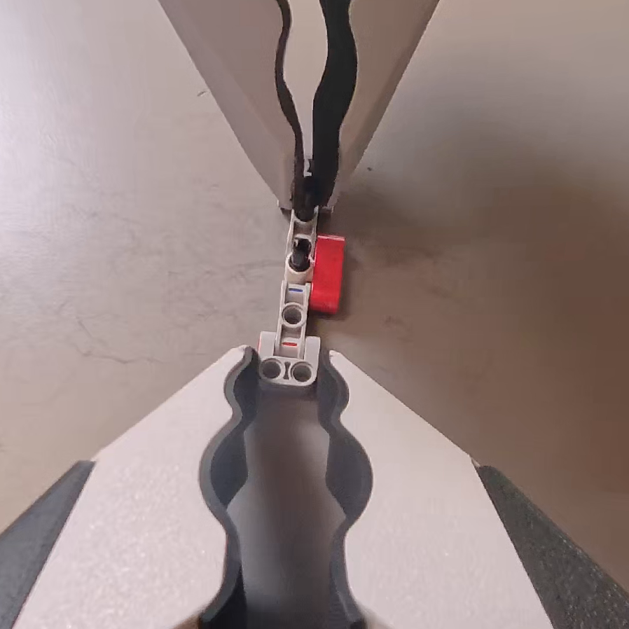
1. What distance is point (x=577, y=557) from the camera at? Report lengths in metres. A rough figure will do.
Roughly 0.08 metres.
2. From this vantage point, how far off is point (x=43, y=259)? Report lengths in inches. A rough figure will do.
Roughly 6 inches.
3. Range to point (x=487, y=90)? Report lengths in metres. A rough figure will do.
Roughly 0.21 metres.
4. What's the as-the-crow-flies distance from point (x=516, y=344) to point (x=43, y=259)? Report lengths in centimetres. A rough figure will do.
Roughly 14 centimetres.
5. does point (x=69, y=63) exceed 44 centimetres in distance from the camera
No.
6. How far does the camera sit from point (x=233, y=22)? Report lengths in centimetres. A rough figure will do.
Roughly 12 centimetres.
